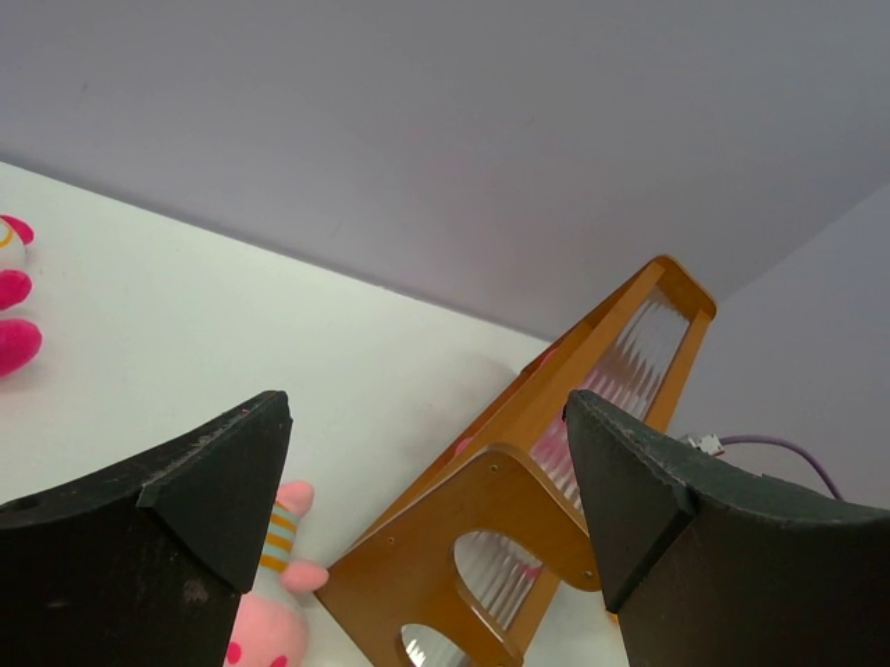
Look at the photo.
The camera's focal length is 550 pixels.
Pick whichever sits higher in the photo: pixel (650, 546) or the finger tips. the finger tips
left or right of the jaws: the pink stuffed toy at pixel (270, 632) left
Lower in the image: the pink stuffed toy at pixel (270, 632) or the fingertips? the pink stuffed toy at pixel (270, 632)
